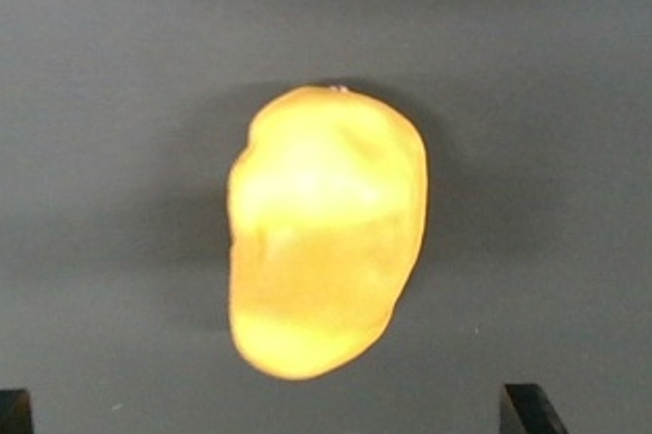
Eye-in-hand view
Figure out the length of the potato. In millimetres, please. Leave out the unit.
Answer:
85
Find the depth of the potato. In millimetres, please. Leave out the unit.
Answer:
220
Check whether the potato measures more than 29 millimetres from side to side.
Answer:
yes
